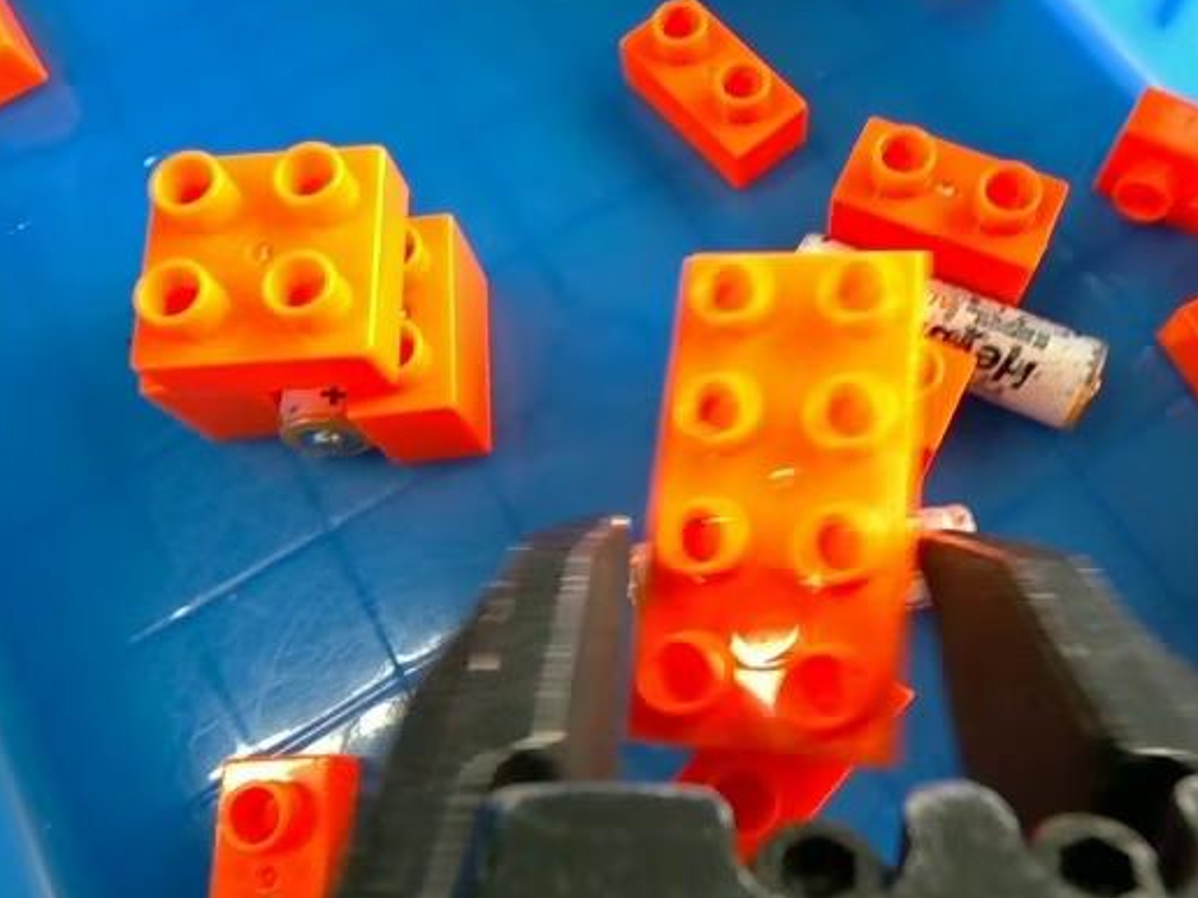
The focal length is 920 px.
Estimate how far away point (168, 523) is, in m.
0.139
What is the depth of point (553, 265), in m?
0.150
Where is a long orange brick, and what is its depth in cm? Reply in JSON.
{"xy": [778, 497], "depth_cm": 11.1}
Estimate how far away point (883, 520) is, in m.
0.107
